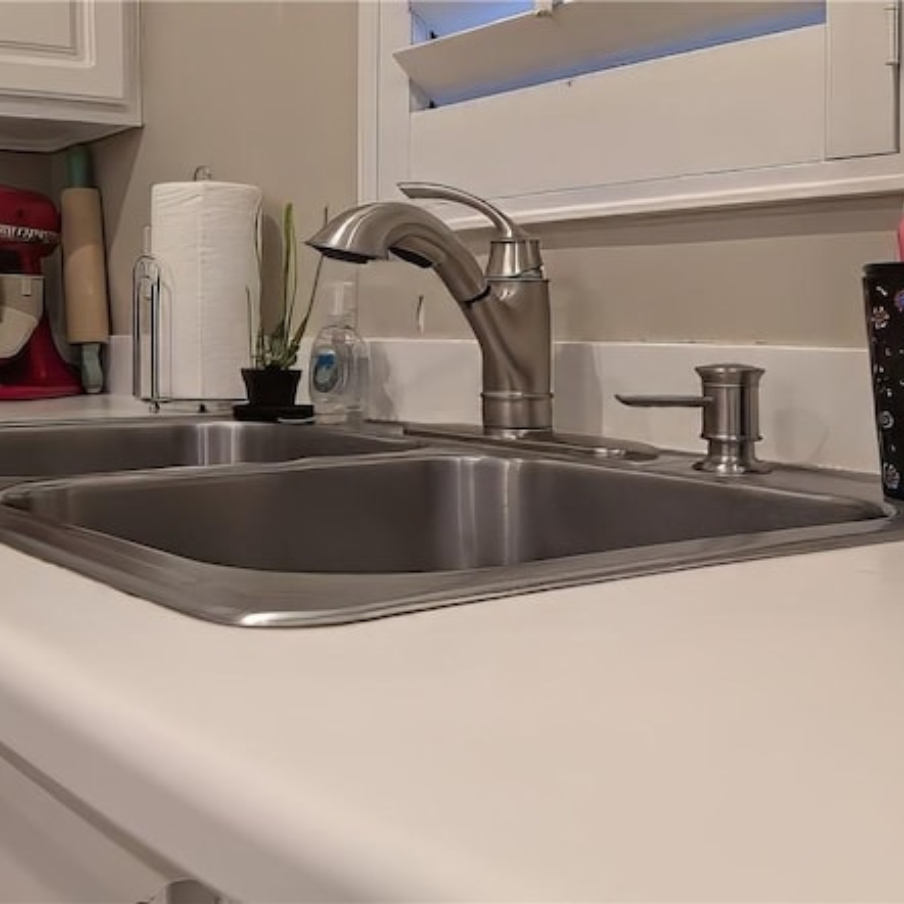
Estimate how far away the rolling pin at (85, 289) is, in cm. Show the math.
Edge pixels: (78, 187), (92, 393)
Physical size ≈ 32.9 cm
Size in pixels = √((92 - 78)² + (393 - 187)²) = 206 px
Focal length ≈ 1370 px
Depth = focal length · physical size / size in pixels = 1370 · 32.9 / 206 = 218.8 cm
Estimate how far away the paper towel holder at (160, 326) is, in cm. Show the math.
Edge pixels: (138, 255), (239, 401)
Physical size ≈ 22.3 cm
Size in pixels = √((239 - 138)² + (401 - 255)²) = 178 px
Depth = focal length · physical size / size in pixels = 1370 · 22.3 / 178 = 171.6 cm
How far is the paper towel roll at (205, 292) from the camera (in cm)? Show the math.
Edge pixels: (205, 180), (205, 402)
Physical size ≈ 27.4 cm
Size in pixels = 402 - 180 = 222 px
Depth = focal length · physical size / size in pixels = 1370 · 27.4 / 222 = 169.1 cm
